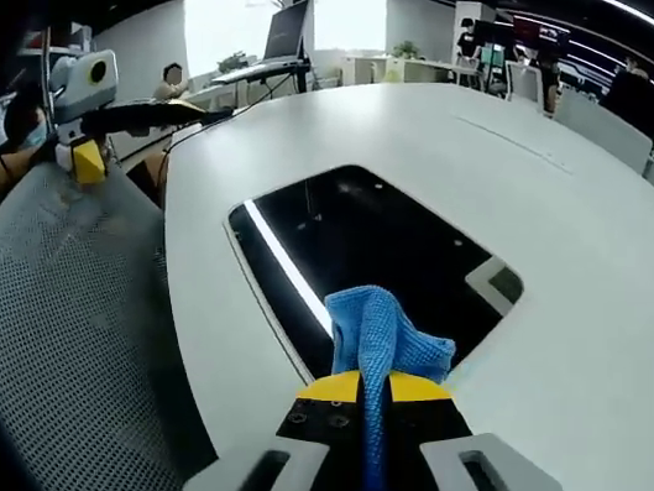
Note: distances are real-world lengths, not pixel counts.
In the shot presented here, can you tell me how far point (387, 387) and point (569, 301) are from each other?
17.2 cm

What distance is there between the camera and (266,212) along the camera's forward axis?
24.0cm

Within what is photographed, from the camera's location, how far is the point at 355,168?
0.948 feet

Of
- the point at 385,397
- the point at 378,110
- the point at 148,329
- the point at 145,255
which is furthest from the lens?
the point at 378,110

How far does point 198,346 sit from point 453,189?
27.4 centimetres

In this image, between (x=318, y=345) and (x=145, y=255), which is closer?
(x=318, y=345)

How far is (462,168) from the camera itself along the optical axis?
289 millimetres

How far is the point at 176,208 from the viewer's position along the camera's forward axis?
0.921ft

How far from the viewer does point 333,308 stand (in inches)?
5.44

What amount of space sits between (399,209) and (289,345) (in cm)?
15.0

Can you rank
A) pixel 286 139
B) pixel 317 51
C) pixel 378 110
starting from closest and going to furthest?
pixel 286 139
pixel 378 110
pixel 317 51

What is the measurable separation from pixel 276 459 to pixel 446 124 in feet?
1.78

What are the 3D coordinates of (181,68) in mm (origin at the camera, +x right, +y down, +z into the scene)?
(-2020, -2322, 2449)

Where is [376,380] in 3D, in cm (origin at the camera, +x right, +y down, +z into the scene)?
(1.8, 5.4, 9.2)

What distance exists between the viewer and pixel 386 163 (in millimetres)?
301

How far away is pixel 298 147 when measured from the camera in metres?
0.36

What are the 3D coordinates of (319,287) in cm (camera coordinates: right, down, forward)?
(-0.5, 2.7, 16.9)

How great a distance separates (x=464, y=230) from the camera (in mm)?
202

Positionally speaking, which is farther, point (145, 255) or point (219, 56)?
point (219, 56)

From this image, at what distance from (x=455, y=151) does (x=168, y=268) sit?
0.39m

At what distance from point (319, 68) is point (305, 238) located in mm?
4901

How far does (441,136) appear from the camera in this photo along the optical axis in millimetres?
379

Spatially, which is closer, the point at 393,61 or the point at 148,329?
the point at 148,329
